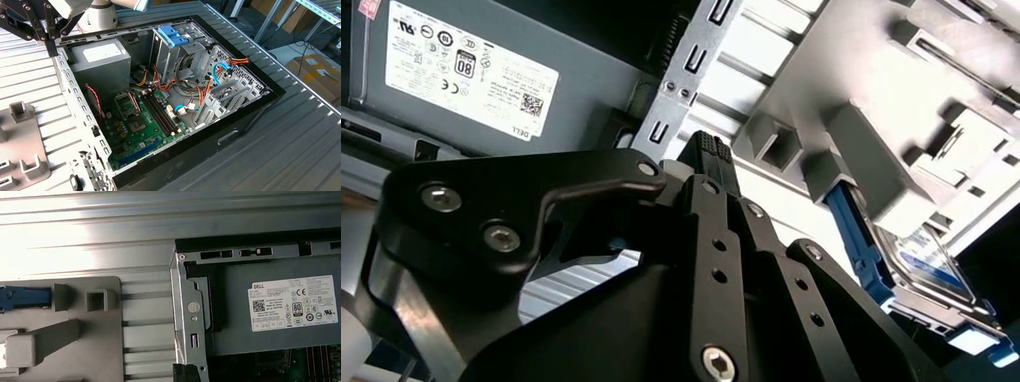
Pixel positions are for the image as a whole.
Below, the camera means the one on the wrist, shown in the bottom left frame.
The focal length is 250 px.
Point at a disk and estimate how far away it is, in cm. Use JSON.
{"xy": [11, 298], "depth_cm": 24.6}
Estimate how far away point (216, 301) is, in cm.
20.8
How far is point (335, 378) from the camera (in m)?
0.351
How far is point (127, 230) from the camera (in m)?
0.378
